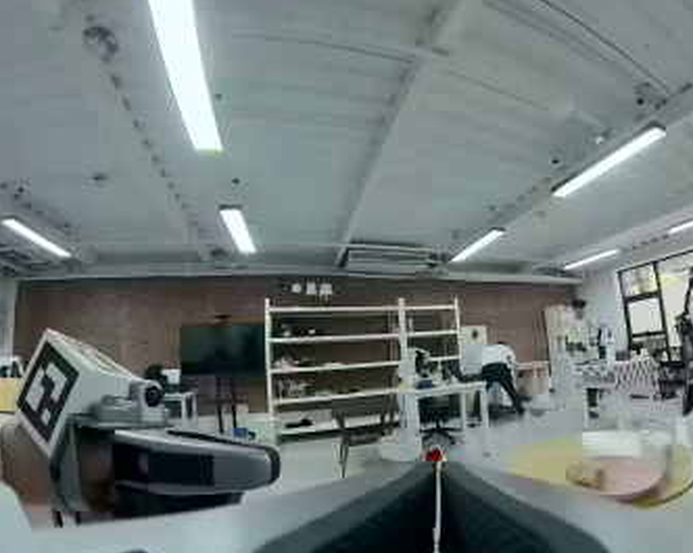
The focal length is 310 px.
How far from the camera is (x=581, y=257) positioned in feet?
15.106

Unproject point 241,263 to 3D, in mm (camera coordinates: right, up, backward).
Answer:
(-1790, 224, -5496)

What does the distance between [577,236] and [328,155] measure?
4.355 metres

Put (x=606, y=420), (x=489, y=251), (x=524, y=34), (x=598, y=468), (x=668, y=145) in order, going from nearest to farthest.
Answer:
(x=598, y=468) → (x=524, y=34) → (x=668, y=145) → (x=606, y=420) → (x=489, y=251)

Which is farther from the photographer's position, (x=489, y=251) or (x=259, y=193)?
(x=489, y=251)

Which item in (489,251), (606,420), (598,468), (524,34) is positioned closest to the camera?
(598,468)

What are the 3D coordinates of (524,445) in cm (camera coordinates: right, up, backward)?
(193.6, -192.8, -284.1)

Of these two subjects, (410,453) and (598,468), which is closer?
(598,468)

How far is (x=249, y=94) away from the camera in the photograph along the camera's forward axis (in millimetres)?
2257

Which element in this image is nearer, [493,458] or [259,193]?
[493,458]

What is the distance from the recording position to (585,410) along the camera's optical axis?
279.9 cm

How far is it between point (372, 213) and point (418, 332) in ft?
6.909

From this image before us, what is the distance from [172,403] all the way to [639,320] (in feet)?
26.652

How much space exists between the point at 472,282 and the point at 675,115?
4284 millimetres

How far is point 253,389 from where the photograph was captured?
4.865 metres

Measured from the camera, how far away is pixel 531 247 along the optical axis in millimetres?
4993

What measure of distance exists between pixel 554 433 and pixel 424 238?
3540 millimetres

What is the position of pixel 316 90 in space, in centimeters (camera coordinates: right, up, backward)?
(-27.2, 135.2, -222.8)

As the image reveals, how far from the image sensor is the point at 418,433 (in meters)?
2.729

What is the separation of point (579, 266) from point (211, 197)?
627.4 centimetres

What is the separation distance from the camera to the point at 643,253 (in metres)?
4.139

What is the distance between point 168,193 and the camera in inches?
136.60

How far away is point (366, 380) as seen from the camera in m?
4.941
